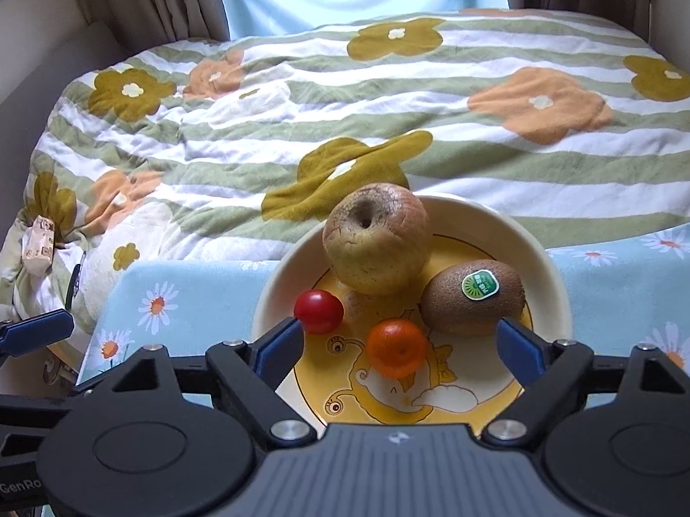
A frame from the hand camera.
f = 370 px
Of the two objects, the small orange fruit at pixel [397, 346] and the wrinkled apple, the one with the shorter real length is the small orange fruit.
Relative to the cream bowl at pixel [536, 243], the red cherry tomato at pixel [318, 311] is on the left in the image.
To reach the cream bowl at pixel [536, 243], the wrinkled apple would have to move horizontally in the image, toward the right.
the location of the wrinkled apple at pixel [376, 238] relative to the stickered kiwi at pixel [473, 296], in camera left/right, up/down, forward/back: 2.2 in left, 1.3 in up and 0.3 in forward
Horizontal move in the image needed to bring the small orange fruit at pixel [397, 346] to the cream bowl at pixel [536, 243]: right.
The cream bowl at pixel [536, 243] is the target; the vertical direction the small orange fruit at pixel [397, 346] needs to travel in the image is up.
